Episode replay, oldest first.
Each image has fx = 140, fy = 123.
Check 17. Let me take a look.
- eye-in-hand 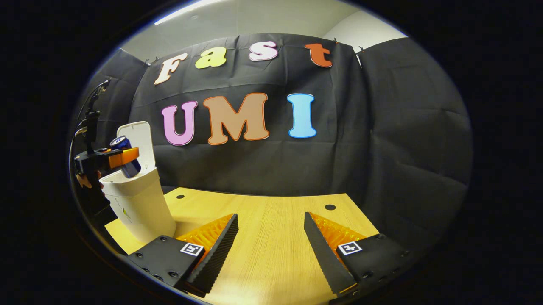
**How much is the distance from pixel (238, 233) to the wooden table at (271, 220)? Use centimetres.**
14.8

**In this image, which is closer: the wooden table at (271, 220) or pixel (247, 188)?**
wooden table at (271, 220)

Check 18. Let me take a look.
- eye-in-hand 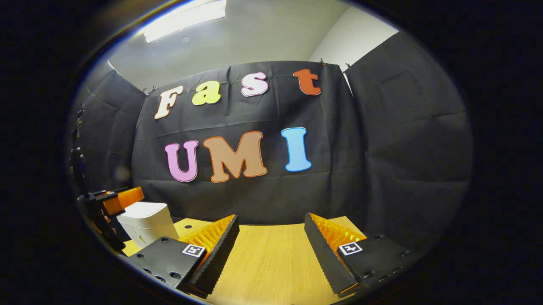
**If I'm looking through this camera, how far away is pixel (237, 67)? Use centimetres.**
84.0

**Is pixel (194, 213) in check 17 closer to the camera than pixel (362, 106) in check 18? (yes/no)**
Yes

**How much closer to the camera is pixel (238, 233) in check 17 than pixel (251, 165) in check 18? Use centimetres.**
34.2

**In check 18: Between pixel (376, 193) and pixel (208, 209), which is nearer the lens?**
pixel (376, 193)

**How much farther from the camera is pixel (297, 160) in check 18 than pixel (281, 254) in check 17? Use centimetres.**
43.1

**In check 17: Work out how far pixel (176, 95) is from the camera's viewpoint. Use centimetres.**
65.6

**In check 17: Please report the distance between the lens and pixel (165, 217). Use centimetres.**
34.4

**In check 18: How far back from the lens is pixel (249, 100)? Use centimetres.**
81.4

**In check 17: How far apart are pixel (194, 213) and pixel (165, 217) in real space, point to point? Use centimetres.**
22.1

